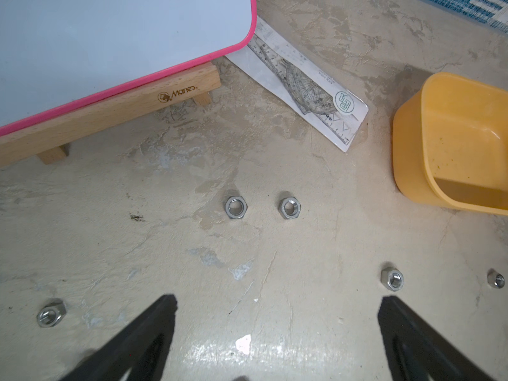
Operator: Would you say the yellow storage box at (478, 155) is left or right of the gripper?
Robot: right
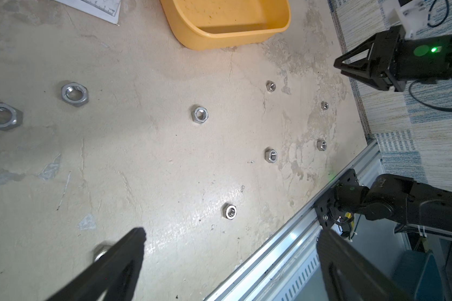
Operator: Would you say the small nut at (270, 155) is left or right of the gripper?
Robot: right
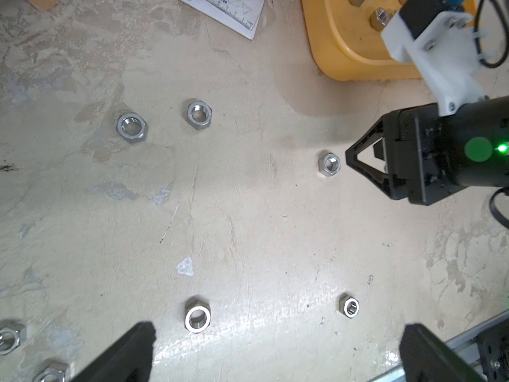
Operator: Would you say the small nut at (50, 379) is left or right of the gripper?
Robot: left
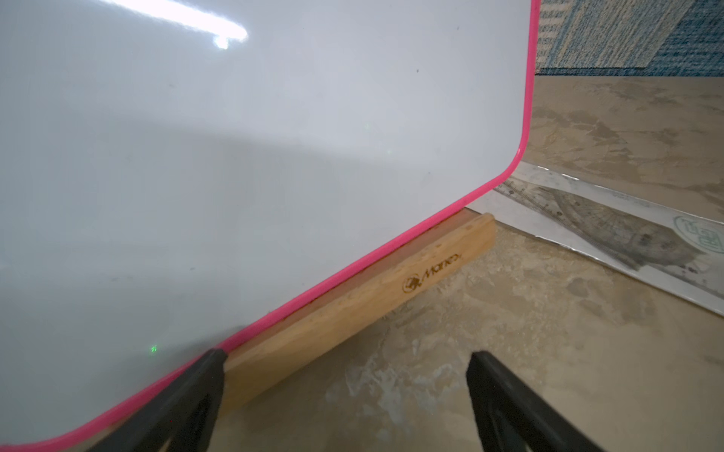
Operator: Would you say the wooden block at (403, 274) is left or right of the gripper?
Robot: right
